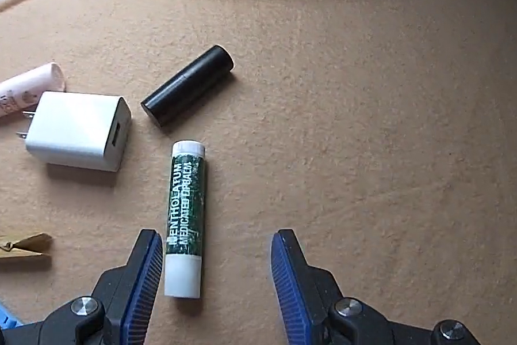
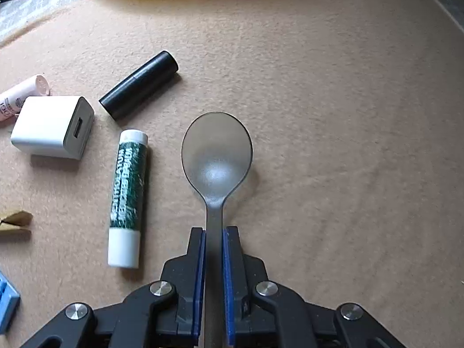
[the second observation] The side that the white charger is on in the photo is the left.
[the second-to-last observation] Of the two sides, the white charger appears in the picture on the left.
